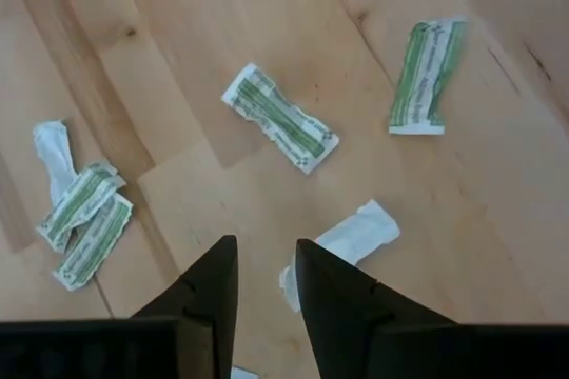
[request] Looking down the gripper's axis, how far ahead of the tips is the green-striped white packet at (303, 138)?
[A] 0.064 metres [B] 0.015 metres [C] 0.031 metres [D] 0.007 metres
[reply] A
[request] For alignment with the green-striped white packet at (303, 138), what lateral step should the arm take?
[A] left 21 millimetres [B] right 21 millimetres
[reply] B
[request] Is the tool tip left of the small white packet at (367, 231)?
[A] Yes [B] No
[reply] A
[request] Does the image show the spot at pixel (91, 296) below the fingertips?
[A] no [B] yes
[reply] B
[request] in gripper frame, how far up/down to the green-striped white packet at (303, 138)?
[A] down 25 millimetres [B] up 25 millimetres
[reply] B
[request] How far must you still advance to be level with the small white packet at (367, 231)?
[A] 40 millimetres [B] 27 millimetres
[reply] A
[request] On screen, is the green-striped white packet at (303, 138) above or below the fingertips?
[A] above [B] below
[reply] A
